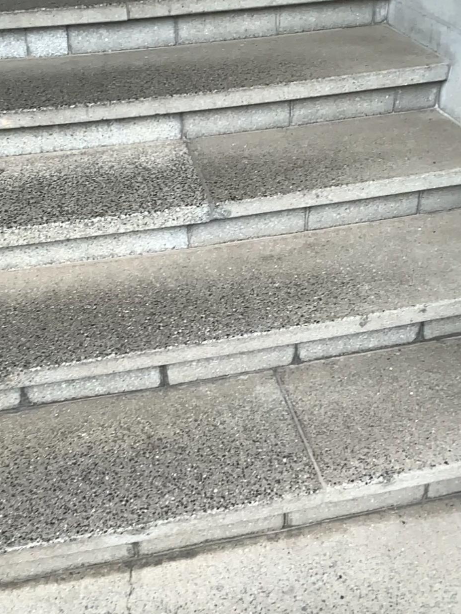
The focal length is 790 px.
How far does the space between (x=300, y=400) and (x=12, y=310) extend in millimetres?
666

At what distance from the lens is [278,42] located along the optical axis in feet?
7.48

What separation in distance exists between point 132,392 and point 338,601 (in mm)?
599

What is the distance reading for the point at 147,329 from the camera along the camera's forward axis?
170 centimetres

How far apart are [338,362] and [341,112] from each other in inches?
29.8

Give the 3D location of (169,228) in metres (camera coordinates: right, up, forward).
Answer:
(-0.15, 0.19, 1.90)

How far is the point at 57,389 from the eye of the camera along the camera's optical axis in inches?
64.9

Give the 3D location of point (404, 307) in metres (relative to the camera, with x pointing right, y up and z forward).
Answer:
(0.39, 0.00, 1.78)

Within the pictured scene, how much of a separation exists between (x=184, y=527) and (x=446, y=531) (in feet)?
1.76

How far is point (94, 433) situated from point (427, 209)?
104cm

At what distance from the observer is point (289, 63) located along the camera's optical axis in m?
2.19

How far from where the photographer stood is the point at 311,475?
5.13 feet

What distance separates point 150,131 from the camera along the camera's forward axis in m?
2.07

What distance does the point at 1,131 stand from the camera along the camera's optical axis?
1.98 metres

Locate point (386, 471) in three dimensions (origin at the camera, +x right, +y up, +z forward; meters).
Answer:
(0.31, -0.32, 1.58)

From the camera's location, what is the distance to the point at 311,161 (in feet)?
6.66

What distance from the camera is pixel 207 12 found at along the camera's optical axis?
2241 mm

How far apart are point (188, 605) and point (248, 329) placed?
56cm
